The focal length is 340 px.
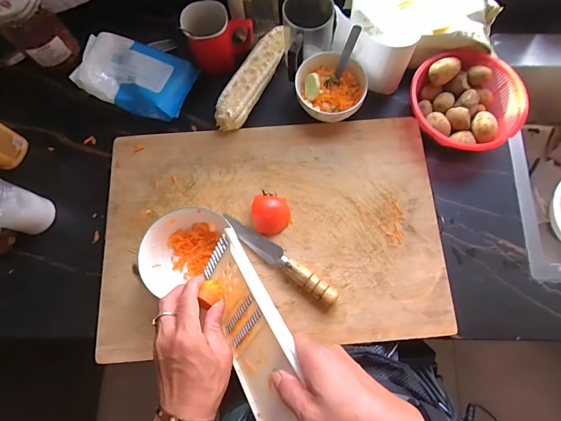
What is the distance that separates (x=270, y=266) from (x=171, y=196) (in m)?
0.189

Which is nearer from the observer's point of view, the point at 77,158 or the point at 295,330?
the point at 295,330

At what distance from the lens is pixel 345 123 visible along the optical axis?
55.1 cm

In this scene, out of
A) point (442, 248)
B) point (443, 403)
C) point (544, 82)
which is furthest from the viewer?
point (544, 82)

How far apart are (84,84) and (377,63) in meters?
0.463

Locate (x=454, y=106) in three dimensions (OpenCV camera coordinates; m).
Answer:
(0.287, -0.171, 0.542)

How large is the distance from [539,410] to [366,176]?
1163mm

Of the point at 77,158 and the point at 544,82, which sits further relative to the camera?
the point at 544,82

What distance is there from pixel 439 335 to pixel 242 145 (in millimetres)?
405

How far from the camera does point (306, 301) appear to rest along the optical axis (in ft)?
1.559

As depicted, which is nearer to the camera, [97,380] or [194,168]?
[194,168]

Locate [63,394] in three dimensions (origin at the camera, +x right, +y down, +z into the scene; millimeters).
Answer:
(-622, 530, 1018)

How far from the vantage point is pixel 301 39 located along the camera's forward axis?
1.689 ft

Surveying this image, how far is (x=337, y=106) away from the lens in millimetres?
540

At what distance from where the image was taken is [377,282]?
0.480 metres

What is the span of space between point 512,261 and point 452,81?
0.302m

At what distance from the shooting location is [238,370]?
0.360 m

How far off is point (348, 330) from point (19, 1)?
678mm

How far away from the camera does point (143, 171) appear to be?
54.5 cm

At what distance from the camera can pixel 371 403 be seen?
0.256 meters

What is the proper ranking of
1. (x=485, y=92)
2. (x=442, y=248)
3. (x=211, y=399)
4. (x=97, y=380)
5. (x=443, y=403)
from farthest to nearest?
(x=97, y=380) > (x=485, y=92) > (x=442, y=248) > (x=443, y=403) > (x=211, y=399)

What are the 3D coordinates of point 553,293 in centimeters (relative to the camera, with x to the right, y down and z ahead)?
(40.6, 12.3, 47.9)

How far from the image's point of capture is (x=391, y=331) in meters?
0.460
